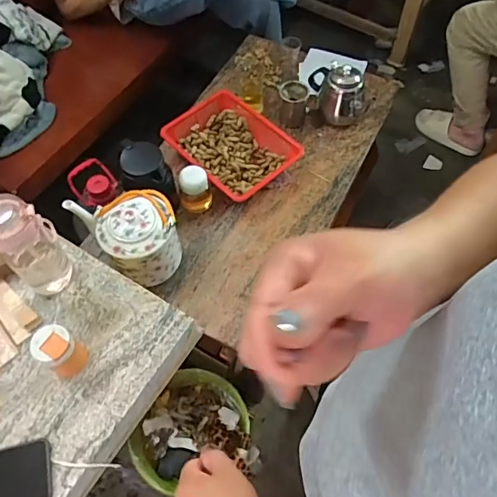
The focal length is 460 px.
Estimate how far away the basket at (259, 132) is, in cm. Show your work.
Endpoints: (191, 107), (274, 180)
Physical size ≈ 27.9 cm
Apparent size = √((274 - 191)² + (180 - 107)²) = 111 px
Distance from the camera = focal length × physical size / apparent size = 460 × 27.9 / 111 = 115.6 cm
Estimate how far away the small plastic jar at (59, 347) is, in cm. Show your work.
Endpoints: (35, 332), (85, 367)
Physical size ≈ 8.3 cm
Apparent size = √((85 - 35)² + (367 - 332)²) = 61 px
Distance from the camera = focal length × physical size / apparent size = 460 × 8.3 / 61 = 62.6 cm
